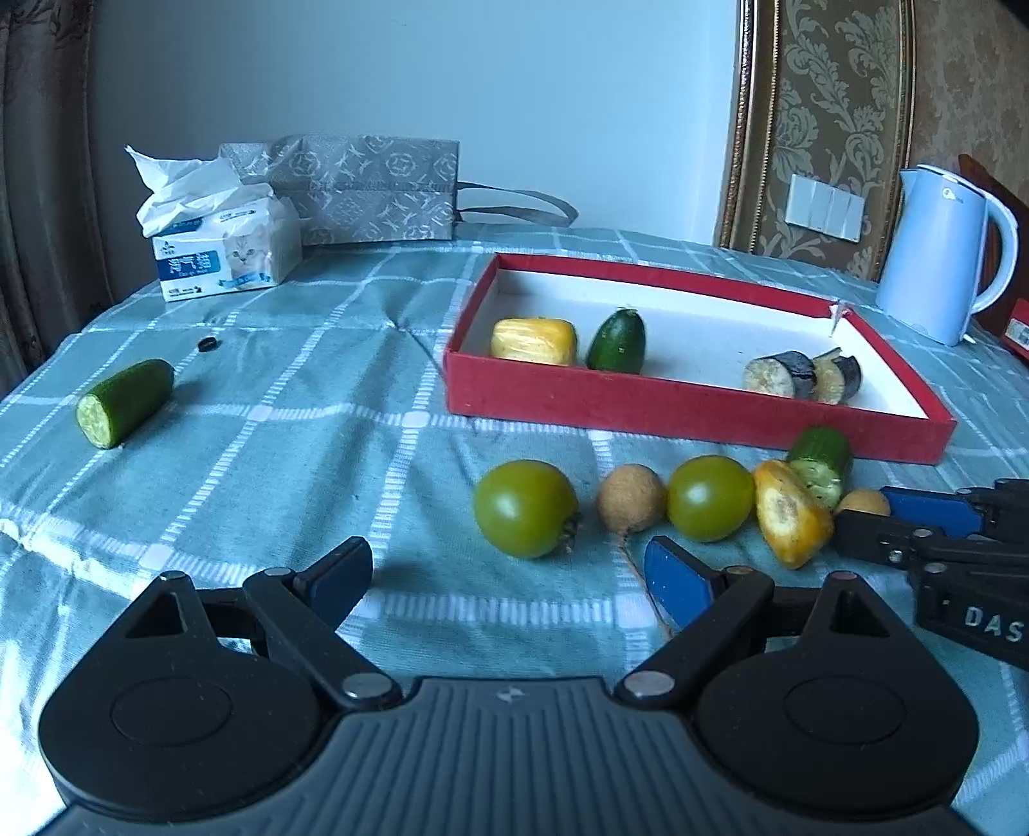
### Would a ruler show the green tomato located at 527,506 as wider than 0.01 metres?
yep

